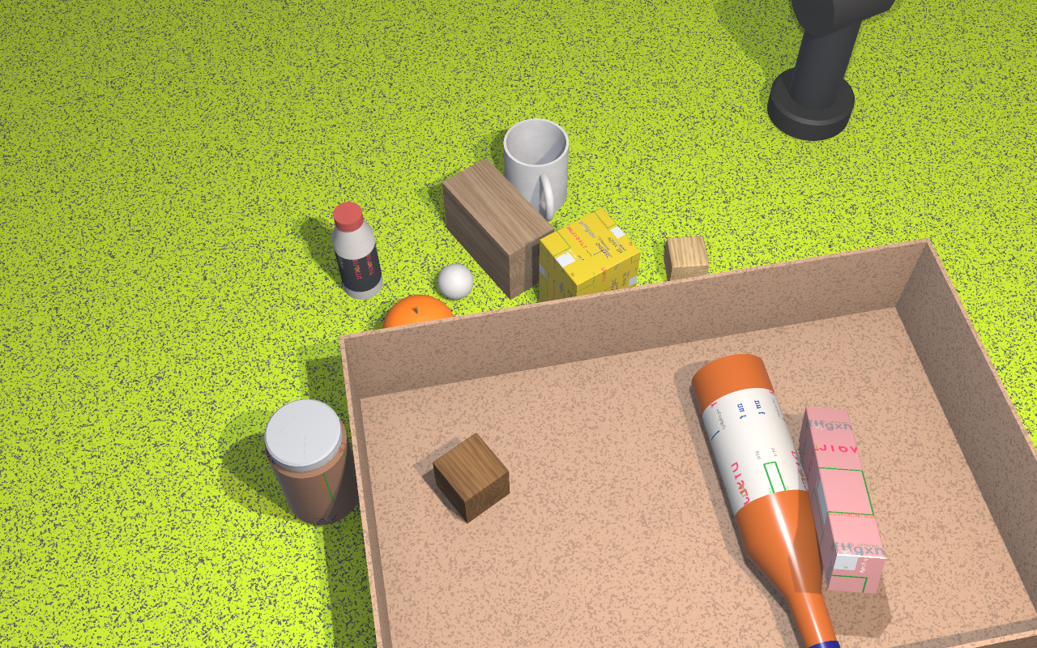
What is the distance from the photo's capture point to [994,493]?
41.86 inches

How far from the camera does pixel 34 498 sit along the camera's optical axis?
110.1cm

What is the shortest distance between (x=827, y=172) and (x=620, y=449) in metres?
0.456

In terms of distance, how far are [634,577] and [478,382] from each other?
263 millimetres

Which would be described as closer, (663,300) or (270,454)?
(270,454)

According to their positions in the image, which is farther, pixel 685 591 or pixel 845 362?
pixel 845 362

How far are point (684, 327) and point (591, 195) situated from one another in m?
0.231

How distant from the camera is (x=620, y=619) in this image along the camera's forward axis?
3.358 feet

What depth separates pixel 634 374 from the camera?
116.8 cm

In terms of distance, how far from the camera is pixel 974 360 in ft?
3.475

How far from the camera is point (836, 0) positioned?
117.6 centimetres

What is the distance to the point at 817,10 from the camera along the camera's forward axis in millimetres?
1206

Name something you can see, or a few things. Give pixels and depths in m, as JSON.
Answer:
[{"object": "cube", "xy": [685, 257], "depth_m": 1.205}, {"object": "ball", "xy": [455, 281], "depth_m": 1.197}]

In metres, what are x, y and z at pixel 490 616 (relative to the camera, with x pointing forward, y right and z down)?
(1.026, -0.026, 0.273)

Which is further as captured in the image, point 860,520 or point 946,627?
point 946,627

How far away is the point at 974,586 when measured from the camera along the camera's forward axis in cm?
103.7

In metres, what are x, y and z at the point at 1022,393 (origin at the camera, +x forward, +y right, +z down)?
(1.154, 0.528, 0.073)

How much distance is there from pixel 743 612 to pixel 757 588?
0.028 meters
